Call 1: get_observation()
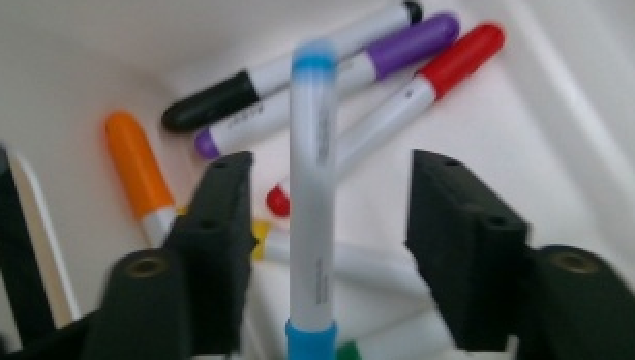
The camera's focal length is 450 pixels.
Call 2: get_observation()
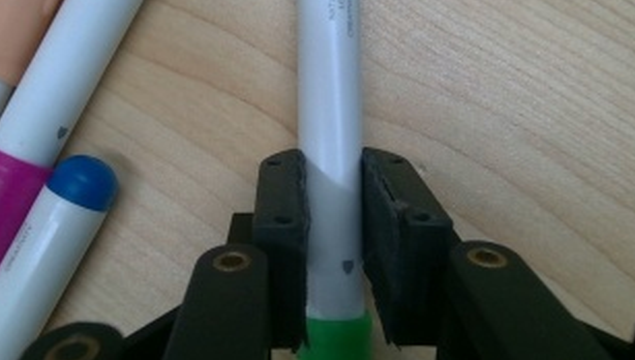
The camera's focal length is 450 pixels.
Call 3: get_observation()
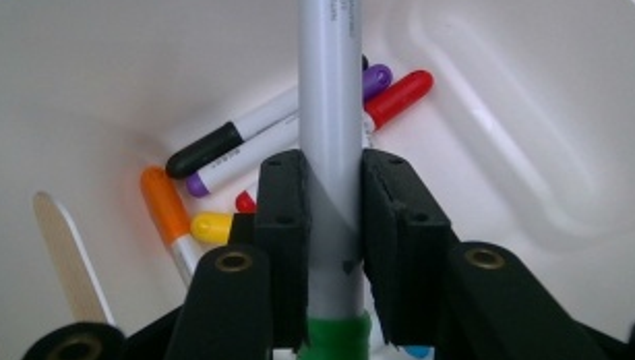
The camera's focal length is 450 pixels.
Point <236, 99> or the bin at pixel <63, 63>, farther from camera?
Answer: Point <236, 99>
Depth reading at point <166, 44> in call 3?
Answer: 0.19 m
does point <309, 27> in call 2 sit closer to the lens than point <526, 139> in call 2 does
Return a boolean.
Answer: True
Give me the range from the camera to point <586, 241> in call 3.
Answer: 0.25 m
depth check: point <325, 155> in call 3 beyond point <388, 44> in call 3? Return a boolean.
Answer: False
